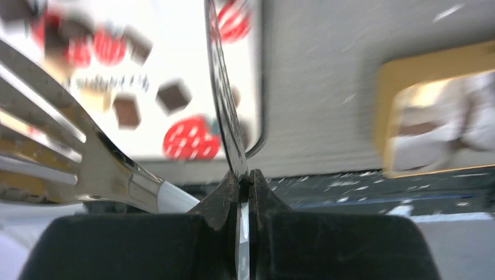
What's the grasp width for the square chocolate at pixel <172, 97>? Approx. 1.2 inches
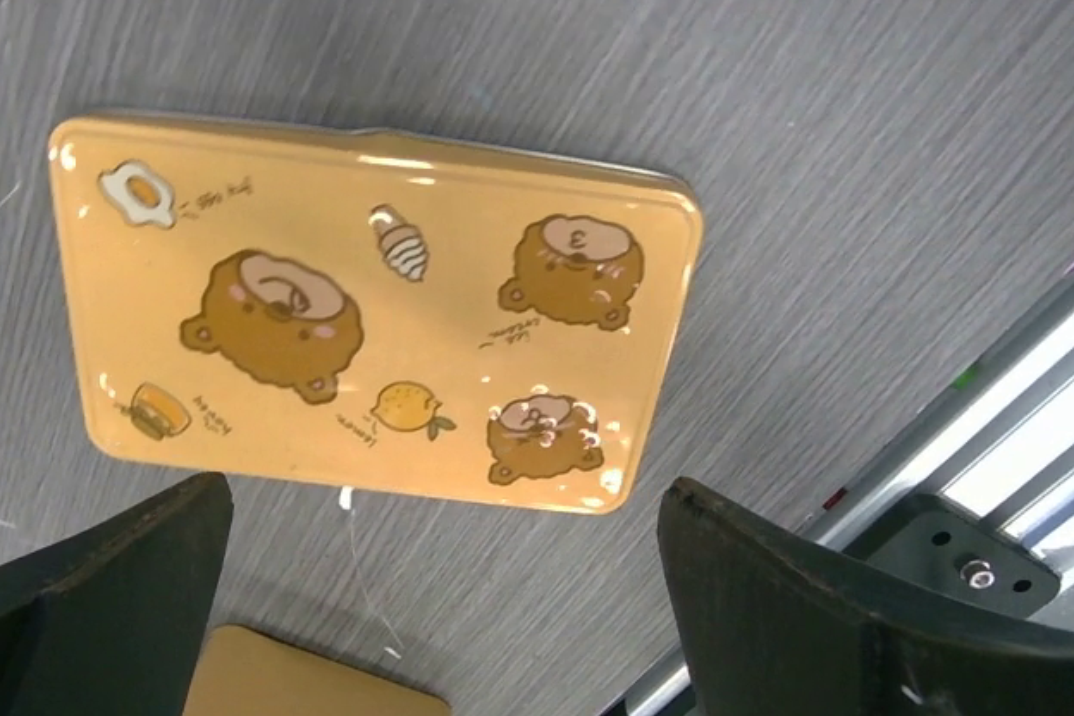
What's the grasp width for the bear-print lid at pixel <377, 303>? Approx. 4.6 inches
